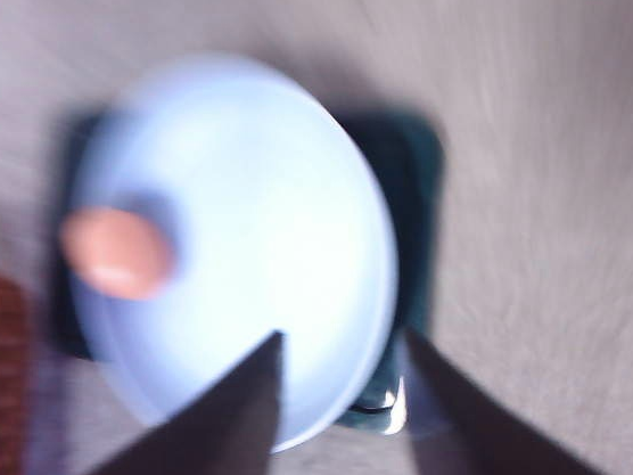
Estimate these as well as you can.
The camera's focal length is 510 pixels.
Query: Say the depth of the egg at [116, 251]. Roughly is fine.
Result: 27 centimeters
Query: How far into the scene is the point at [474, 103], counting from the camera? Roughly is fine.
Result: 22 centimeters
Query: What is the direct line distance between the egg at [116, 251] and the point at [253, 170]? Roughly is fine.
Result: 8 centimeters
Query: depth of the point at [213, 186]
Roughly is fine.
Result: 27 centimeters
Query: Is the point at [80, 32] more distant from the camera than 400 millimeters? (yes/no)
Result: no
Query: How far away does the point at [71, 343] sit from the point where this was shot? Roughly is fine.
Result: 34 centimeters
